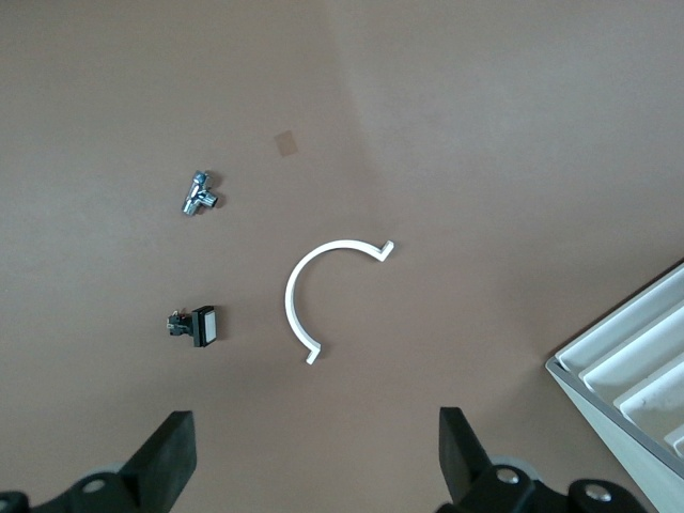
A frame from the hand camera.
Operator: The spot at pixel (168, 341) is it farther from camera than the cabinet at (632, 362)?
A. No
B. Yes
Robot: B
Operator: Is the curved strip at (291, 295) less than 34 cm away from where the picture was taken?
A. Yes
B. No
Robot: B
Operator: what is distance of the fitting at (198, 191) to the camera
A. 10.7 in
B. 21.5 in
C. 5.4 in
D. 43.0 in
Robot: B
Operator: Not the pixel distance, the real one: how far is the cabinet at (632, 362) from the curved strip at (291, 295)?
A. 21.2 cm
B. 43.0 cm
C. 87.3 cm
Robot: B
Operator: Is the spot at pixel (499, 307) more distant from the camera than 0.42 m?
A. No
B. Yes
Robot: B
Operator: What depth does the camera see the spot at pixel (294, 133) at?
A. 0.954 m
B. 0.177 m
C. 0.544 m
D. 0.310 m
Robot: C
